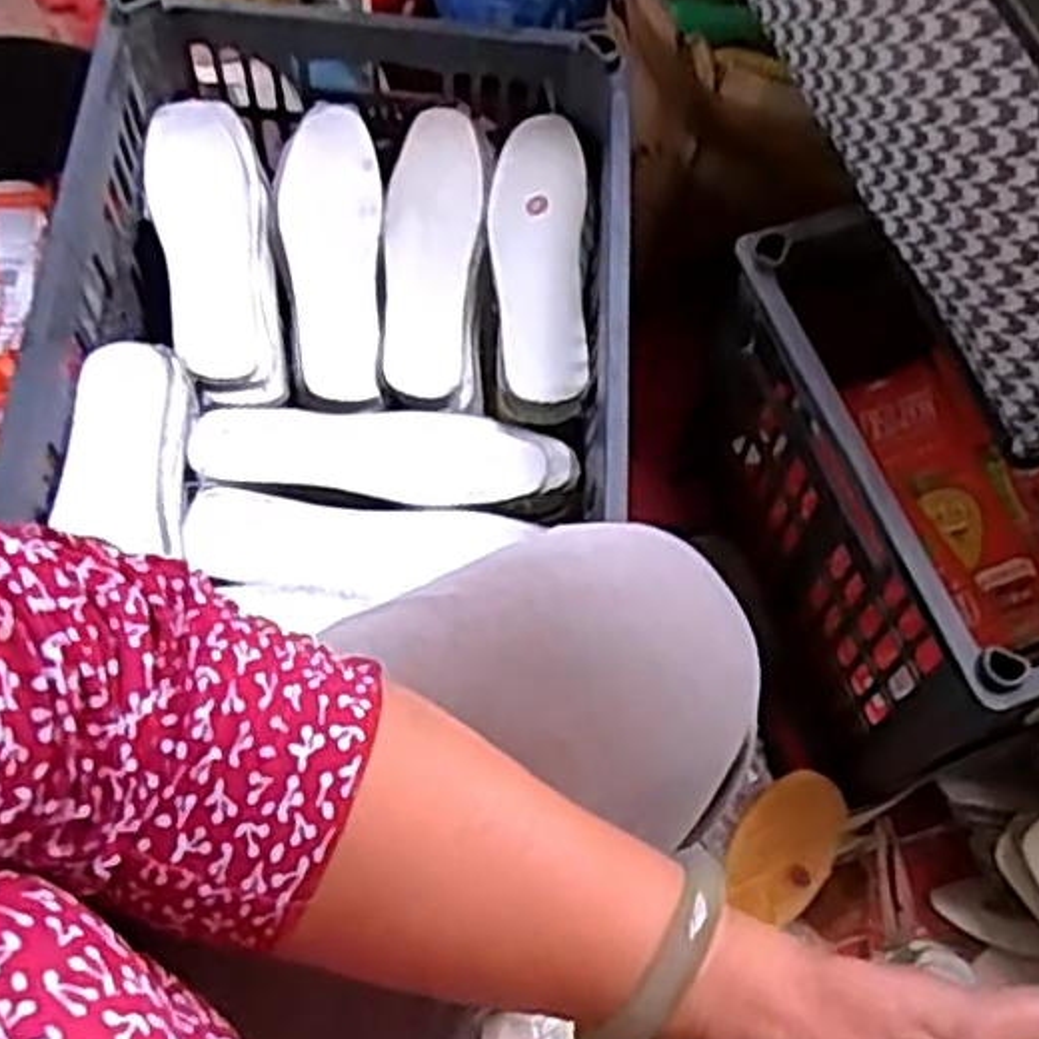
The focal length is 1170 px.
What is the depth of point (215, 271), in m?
0.77
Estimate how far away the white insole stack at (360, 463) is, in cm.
74.4
